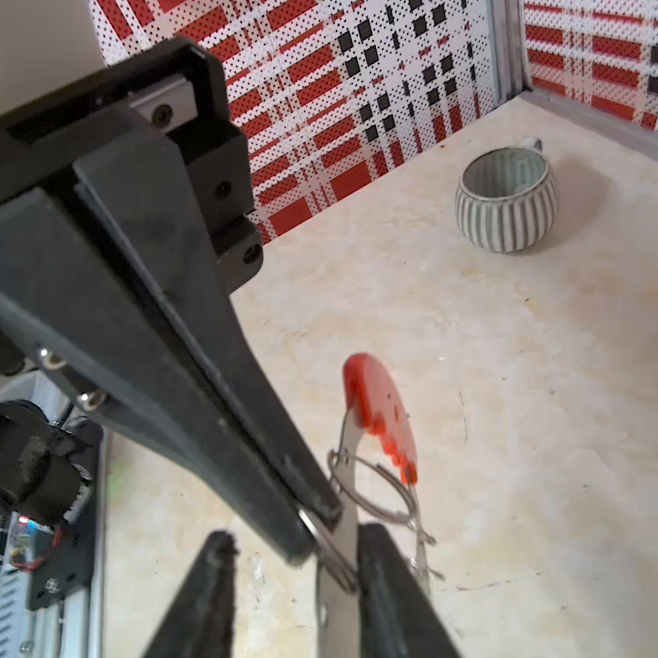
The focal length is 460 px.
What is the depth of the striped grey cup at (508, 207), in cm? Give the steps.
Real span ≈ 10.7 cm
Edge pixels: (488, 153), (523, 248)
Span in the image = √((523 - 488)² + (248 - 153)²) = 101 px
Depth = focal length · real span / span in the image = 460 · 10.7 / 101 = 48.7 cm
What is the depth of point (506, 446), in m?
0.385
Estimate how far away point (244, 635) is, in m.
0.372
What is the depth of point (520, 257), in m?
0.503
